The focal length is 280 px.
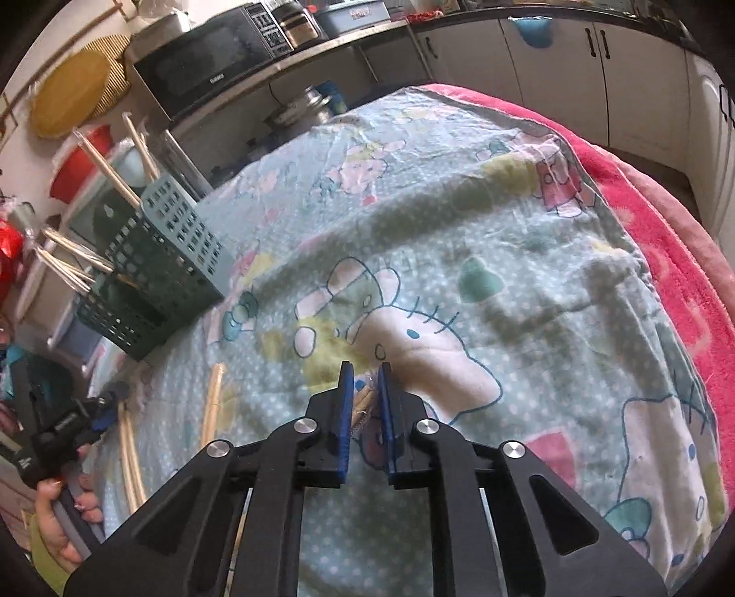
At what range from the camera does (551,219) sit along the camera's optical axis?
5.29 inches

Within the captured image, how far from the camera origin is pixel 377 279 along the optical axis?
0.164 m

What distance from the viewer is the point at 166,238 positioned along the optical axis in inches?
7.03

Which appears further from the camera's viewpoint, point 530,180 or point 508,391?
point 530,180

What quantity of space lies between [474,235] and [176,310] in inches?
10.37

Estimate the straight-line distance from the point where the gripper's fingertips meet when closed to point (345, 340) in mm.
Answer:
28

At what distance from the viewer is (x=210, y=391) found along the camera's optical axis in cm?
16.7

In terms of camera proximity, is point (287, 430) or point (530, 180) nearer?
point (287, 430)

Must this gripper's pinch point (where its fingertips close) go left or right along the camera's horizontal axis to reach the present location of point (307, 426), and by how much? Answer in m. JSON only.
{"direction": "left", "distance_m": 0.018}

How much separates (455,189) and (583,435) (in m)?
0.157

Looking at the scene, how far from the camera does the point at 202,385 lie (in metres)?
0.179

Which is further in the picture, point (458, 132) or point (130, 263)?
point (458, 132)

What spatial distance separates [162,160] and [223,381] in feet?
2.662

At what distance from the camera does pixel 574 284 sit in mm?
106

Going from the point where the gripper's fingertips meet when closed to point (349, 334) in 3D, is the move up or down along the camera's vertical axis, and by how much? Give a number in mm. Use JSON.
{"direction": "up", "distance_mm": 19}

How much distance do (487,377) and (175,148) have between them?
0.833 metres

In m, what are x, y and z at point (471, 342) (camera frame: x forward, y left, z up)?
(0.118, -0.047, -0.018)

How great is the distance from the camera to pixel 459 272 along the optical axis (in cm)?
14.3

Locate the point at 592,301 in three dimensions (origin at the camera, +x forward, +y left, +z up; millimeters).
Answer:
(97, -102, 0)

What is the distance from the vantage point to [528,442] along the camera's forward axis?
0.272 feet

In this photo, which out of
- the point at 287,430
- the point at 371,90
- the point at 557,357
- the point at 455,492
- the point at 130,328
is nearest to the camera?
the point at 455,492

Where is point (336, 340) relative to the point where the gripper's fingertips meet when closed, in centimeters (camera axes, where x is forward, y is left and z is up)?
(2.3, 1.7, 1.6)

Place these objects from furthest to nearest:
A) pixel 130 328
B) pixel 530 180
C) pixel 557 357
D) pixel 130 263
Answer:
pixel 130 328 > pixel 130 263 > pixel 530 180 > pixel 557 357

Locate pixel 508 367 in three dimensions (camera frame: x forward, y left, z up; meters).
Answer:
(0.104, -0.059, -0.027)

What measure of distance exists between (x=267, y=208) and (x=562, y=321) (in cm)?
31.9

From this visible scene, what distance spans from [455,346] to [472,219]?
0.085 metres

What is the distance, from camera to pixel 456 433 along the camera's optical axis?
7.3 centimetres
